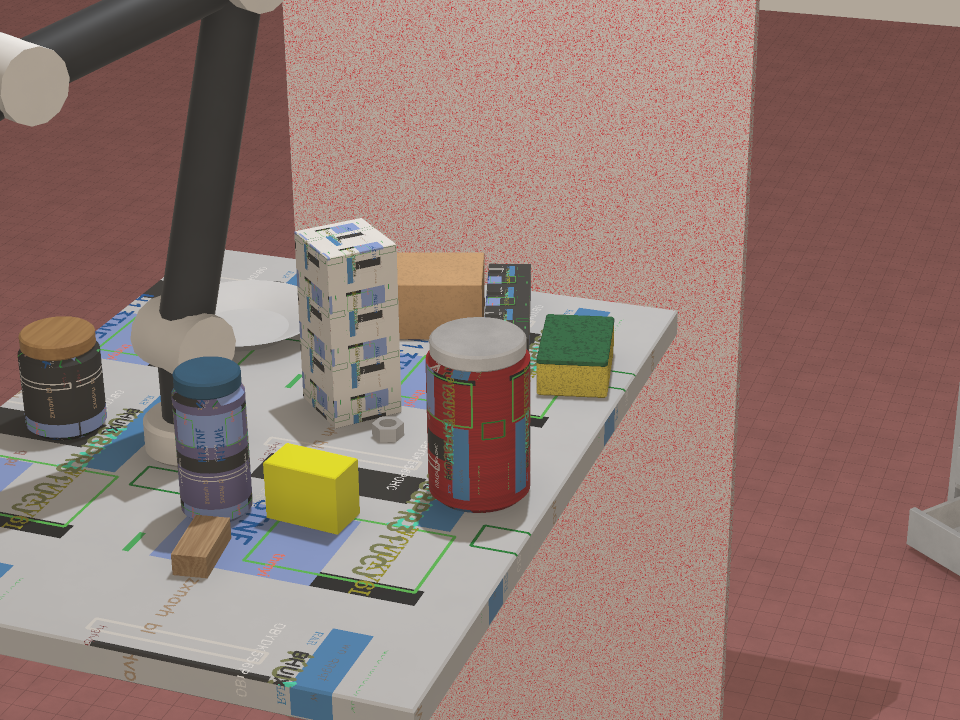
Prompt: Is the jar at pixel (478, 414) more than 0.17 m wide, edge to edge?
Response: No

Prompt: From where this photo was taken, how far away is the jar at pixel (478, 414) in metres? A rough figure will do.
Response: 1.7 m

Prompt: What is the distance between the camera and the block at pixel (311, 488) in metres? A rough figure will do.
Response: 1.7 m

